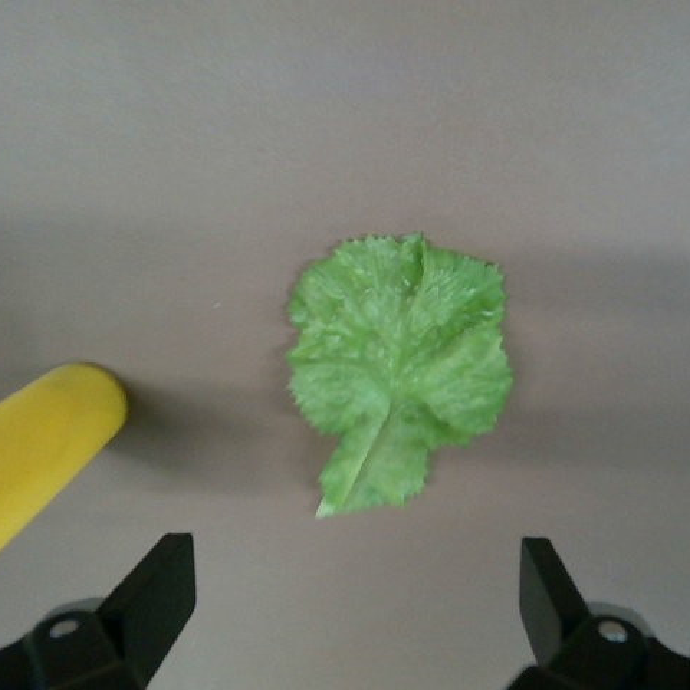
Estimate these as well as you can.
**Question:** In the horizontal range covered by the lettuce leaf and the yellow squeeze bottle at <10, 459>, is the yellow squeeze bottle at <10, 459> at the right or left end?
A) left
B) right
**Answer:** A) left

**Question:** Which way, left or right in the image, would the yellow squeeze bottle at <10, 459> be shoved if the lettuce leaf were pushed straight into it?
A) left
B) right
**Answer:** A) left

